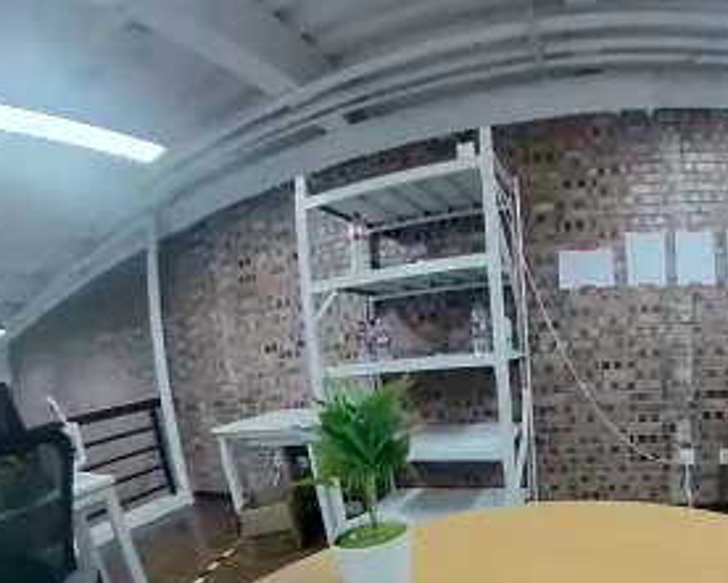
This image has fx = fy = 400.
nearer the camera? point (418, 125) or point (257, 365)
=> Point (418, 125)
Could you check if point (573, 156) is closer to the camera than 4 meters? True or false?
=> True
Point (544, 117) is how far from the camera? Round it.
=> 2.3 meters
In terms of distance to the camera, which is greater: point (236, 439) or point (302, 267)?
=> Point (236, 439)
